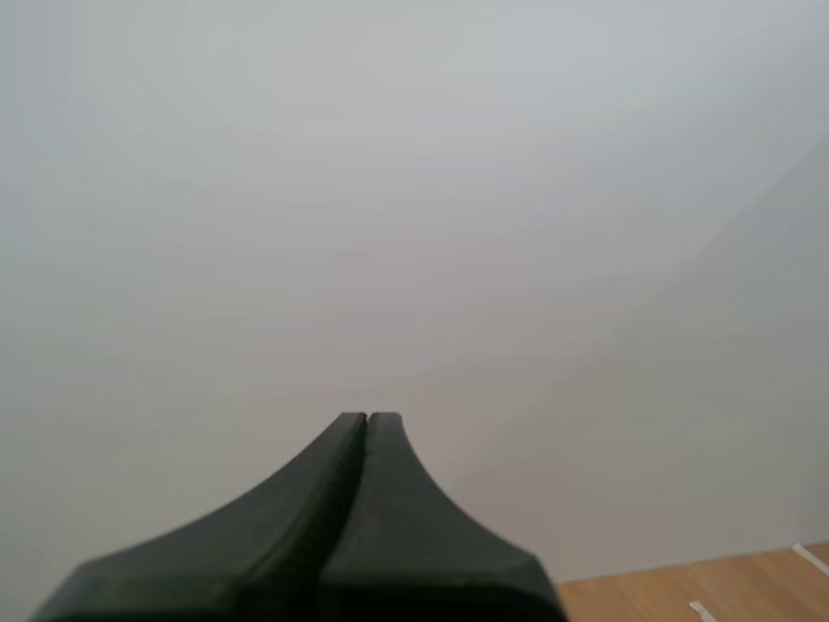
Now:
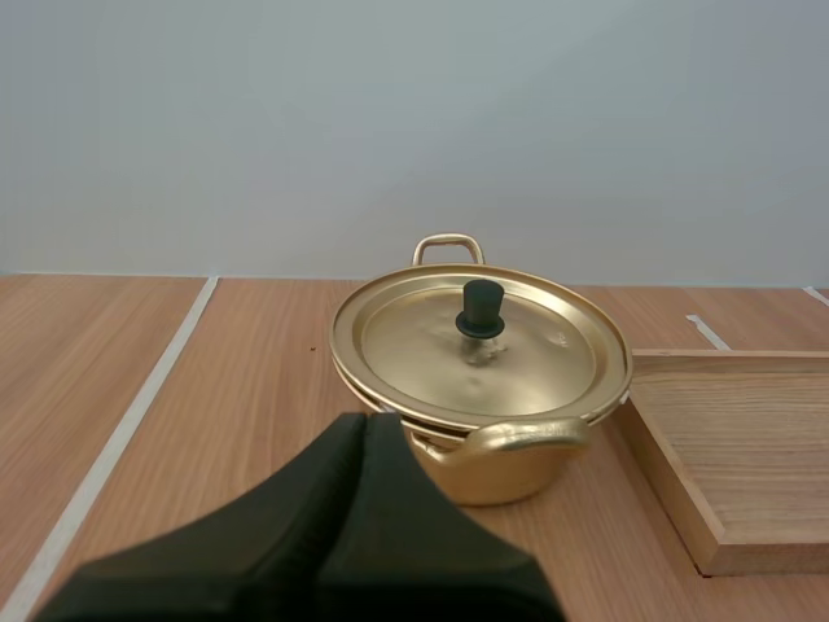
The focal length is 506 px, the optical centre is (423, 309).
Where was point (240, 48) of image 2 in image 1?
[289, 448]
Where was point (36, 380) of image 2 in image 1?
out of view
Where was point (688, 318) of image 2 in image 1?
[692, 606]
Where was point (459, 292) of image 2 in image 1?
out of view
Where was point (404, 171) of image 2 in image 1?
hidden
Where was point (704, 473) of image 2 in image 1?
out of view
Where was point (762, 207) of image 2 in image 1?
[725, 487]
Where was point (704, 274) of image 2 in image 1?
[697, 550]
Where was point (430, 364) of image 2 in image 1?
out of view
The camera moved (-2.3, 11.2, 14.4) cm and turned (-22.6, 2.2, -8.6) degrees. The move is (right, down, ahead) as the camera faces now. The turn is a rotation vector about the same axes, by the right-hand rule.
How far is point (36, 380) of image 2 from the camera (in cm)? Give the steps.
Same point in image 1: out of view, so can't triangulate
Depth by eye ~ 34.1 cm
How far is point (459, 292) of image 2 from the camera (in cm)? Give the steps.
Same point in image 1: out of view, so can't triangulate
Depth by eye ~ 34.0 cm
